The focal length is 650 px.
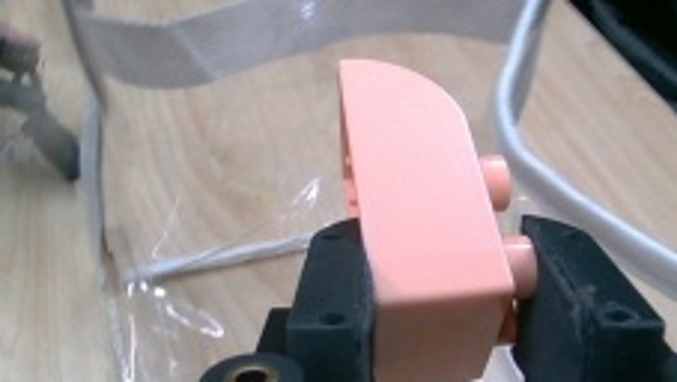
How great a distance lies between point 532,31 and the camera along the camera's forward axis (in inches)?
7.57

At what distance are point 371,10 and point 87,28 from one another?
0.110 metres

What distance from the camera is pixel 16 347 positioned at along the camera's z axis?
317 millimetres

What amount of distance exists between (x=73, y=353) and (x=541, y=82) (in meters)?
0.376

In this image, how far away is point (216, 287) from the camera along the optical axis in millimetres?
348

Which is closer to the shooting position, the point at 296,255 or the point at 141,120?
the point at 296,255

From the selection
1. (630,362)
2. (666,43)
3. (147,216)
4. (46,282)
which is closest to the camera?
(630,362)

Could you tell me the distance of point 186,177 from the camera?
403 mm

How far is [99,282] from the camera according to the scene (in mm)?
346

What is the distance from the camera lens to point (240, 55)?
0.792 feet

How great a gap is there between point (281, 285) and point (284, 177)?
8.1 cm

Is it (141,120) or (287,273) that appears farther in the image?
(141,120)

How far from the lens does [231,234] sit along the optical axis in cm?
37.5

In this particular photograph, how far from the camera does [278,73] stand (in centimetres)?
48.0

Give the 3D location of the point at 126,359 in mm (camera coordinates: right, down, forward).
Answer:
(-101, 81, 317)

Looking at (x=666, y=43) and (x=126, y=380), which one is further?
(x=666, y=43)

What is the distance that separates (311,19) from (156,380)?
0.182 meters

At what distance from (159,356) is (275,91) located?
0.214 m

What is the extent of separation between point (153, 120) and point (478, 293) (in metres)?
0.382

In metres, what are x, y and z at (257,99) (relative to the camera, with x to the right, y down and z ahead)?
(-0.054, -0.062, 0.457)

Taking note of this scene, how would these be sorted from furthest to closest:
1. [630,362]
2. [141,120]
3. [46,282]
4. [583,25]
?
[583,25]
[141,120]
[46,282]
[630,362]

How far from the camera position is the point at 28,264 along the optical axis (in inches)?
13.80

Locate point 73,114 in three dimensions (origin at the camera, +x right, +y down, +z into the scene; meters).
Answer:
(-0.161, -0.046, 0.414)
